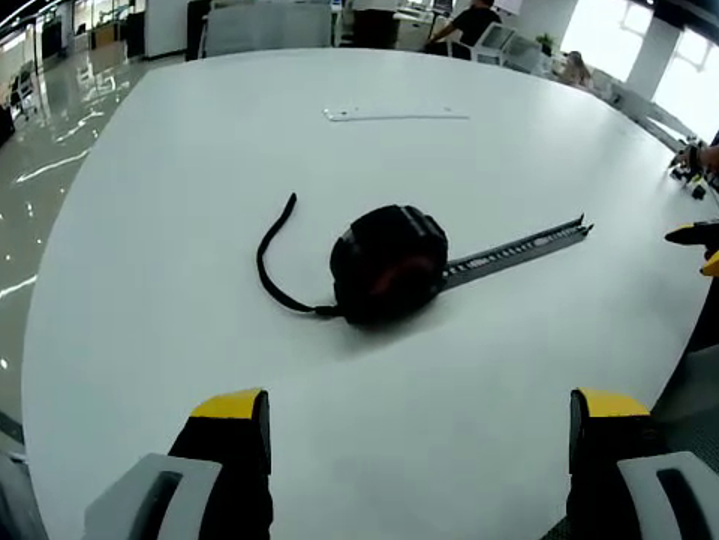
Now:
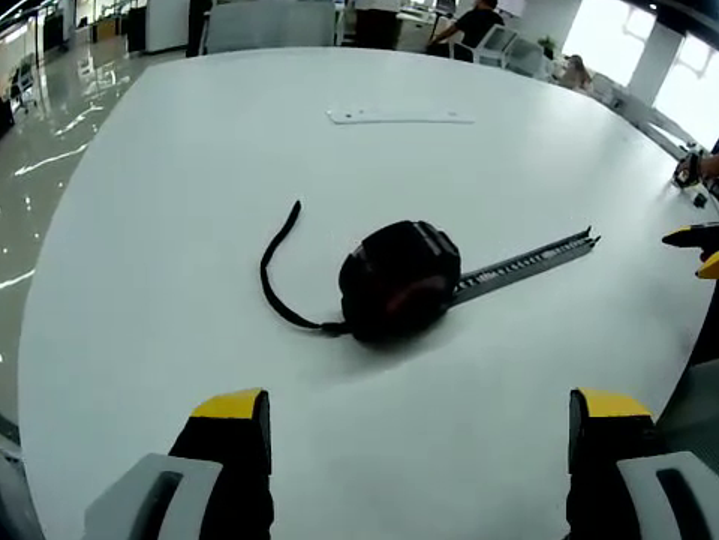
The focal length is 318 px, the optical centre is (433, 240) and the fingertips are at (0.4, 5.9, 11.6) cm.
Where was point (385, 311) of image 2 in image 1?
[374, 292]
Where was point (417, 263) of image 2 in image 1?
[403, 246]
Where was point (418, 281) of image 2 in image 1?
[403, 261]
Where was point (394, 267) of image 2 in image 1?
[381, 249]
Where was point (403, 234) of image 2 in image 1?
[390, 217]
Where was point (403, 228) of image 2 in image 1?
[390, 212]
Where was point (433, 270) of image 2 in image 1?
[419, 252]
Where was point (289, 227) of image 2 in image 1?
[286, 217]
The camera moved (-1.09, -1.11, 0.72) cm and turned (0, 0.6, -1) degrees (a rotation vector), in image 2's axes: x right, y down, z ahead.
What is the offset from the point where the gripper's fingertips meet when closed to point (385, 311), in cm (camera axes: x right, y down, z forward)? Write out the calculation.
Match in image 1: (374, 292)
Lens distortion: small
With the camera's turn undone = (374, 292) rotated by (0, -0.6, 1) degrees = (370, 291)
Disparity in y = 291 − 311 = -20 px
Pixels from centre = 291 − 240 = 51 px
Depth = (focal length × move down − pixels from centre × move ahead) ÷ disparity = (318 × (-1.11) − 51 × 0.72) ÷ (-20) = (-352.98 − 36.72) ÷ (-20) = -389.7 ÷ (-20) = 19.5 cm
Right of the camera ≈ -3.0 cm
Down from the camera ≈ 4.5 cm
From the fingertips = (right, down, depth) − fingertips = (-3.0, 4.5, 19.5) − (0.4, 5.9, 11.6) = (-3.4, -1.4, 7.9) cm
Between the fingers? no
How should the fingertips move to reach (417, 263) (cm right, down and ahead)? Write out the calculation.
Match in image 1: (403, 246)
Lens distortion: small
With the camera's turn undone = (403, 246) rotated by (0, -0.6, 1) degrees = (400, 245)
Disparity in y = 245 − 263 = -18 px
Pixels from centre = 245 − 240 = 5 px
Depth = (focal length × move down − pixels from centre × move ahead) ÷ disparity = (318 × (-1.11) − 5 × 0.72) ÷ (-18) = (-352.98 − 3.6) ÷ (-18) = -356.58 ÷ (-18) = 19.8 cm
Right of the camera = (x − centre x) × depth ÷ focal length = (417 − 433) × 19.8 ÷ 318 = -1.0 cm
Down from the camera = (y − centre y) × depth ÷ focal length = (263 − 240) × 19.8 ÷ 318 = 1.4 cm
From the fingertips = (right, down, depth) − fingertips = (-1.0, 1.4, 19.8) − (0.4, 5.9, 11.6) = (-1.4, -4.5, 8.2) cm
Between the fingers? no
